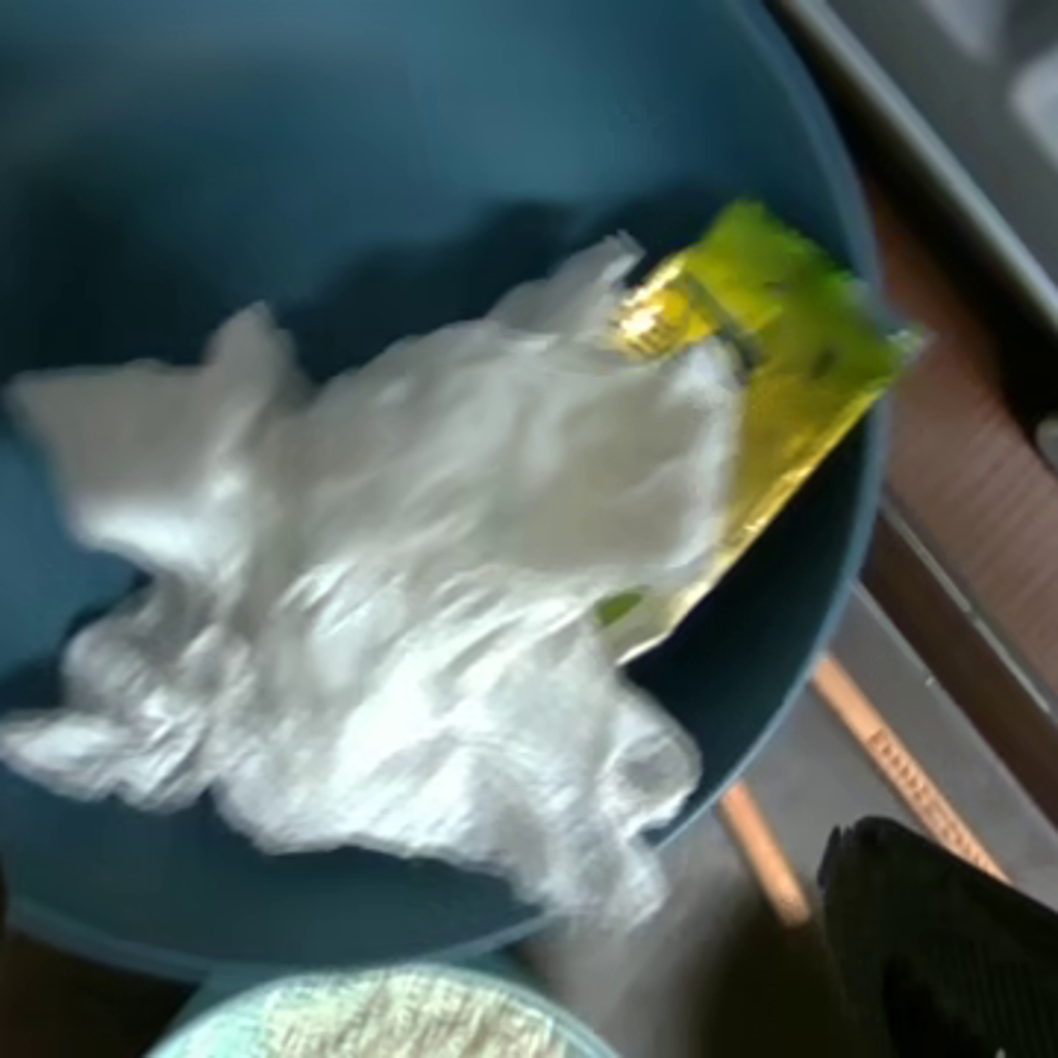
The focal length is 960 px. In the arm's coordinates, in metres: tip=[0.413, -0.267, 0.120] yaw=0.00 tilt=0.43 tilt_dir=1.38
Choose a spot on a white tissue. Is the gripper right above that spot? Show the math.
White tissue: pixel (351, 674)
Spot straight below the gripper: (372, 714)
Error right in the picture ≈ -0.003 m
Error up in the picture ≈ 0.007 m
Picture right, in the arm's axes = (cos(yaw), sin(yaw)) = (cos(0.00), sin(0.00)) = (1.000, 0.000)
Picture up, in the arm's axes = (-sin(yaw), cos(yaw)) = (0.000, 1.000)
Move = error right · picture right + error up · picture up = -0.003 · (1.000, 0.000) + 0.007 · (0.000, 1.000) = (-0.003, 0.007) m
New position = tip + move = (0.413, -0.267) + (-0.003, 0.007) = (0.410, -0.260) m
Length of the move = √((-0.003)² + 0.007²) = 0.008 m
Lined up (within 0.02 m)? 0.008 < 0.02, so yes
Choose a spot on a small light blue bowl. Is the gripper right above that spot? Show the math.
Small light blue bowl: pixel (30, 177)
Spot straight below the gripper: (372, 714)
Error right in the picture ≈ -0.068 m
Error up in the picture ≈ 0.102 m
Picture right, in the arm's axes = (cos(yaw), sin(yaw)) = (cos(0.00), sin(0.00)) = (1.000, 0.000)
Picture up, in the arm's axes = (-sin(yaw), cos(yaw)) = (0.000, 1.000)
Move = error right · picture right + error up · picture up = -0.068 · (1.000, 0.000) + 0.102 · (0.000, 1.000) = (-0.068, 0.102) m
New position = tip + move = (0.413, -0.267) + (-0.068, 0.102) = (0.345, -0.165) m
Length of the move = √((-0.068)² + 0.102²) = 0.123 m
Lined up (within 0.02 m)? 0.123 ≥ 0.02, so no
